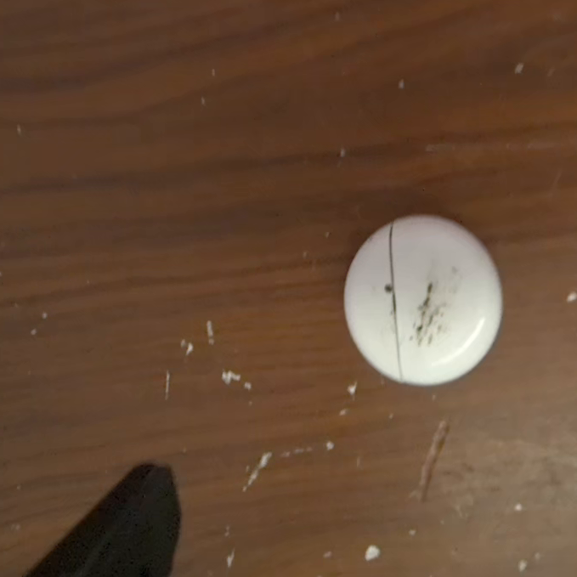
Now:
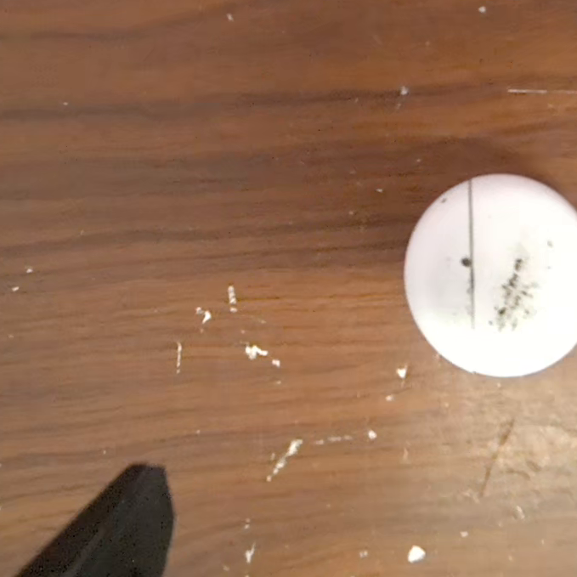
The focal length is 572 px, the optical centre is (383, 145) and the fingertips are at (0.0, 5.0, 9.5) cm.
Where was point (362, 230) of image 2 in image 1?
[313, 269]
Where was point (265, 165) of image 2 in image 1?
[234, 218]
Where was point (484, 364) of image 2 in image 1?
[409, 376]
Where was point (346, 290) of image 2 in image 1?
[302, 320]
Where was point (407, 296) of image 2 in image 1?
[347, 321]
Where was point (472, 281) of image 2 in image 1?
[394, 304]
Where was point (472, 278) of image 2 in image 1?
[393, 302]
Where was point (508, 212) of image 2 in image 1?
[420, 246]
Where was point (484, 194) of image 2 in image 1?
[402, 231]
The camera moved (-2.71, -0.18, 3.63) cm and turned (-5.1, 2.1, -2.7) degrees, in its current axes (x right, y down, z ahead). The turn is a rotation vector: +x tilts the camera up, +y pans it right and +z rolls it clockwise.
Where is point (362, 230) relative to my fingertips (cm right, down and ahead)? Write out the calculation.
Same point in image 1: (313, 269)
Lens distortion: small
Without the rotation = (313, 269) rotated by (5.1, -2.1, 2.7) degrees = (288, 213)
Shift in x = 288 − 362 = -74 px
Pixels from centre = 288 − 383 = -95 px
Depth = (focal length × move right − pixels from centre × move ahead) ÷ shift = (572 × (-2.71) − (-95) × 3.63) ÷ (-74) = (-1550.12 − (-344.85)) ÷ (-74) = -1205.27 ÷ (-74) = 16.3 cm
Right of the camera = (x − centre x) × depth ÷ focal length = (362 − 383) × 16.3 ÷ 572 = -0.6 cm
Down from the camera = (y − centre y) × depth ÷ focal length = (230 − 145) × 16.3 ÷ 572 = 2.4 cm
Offset = (right, down, depth) − fingertips = (-0.6, 2.4, 16.3) − (0.0, 5.0, 9.5) = (-0.6, -2.6, 6.8) cm
Between the fingers? no
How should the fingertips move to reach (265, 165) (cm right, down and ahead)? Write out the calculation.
Same point in image 1: (234, 218)
Lens distortion: small
Without the rotation = (234, 218) rotated by (5.1, -2.1, 2.7) degrees = (210, 160)
Shift in x = 210 − 265 = -55 px
Pixels from centre = 210 − 383 = -173 px
Depth = (focal length × move right − pixels from centre × move ahead) ÷ shift = (572 × (-2.71) − (-173) × 3.63) ÷ (-55) = (-1550.12 − (-627.99)) ÷ (-55) = -922.13 ÷ (-55) = 16.8 cm
Right of the camera = (x − centre x) × depth ÷ focal length = (265 − 383) × 16.8 ÷ 572 = -3.5 cm
Down from the camera = (y − centre y) × depth ÷ focal length = (165 − 145) × 16.8 ÷ 572 = 0.6 cm
Offset = (right, down, depth) − fingertips = (-3.5, 0.6, 16.8) − (0.0, 5.0, 9.5) = (-3.5, -4.4, 7.3) cm
Between the fingers? no
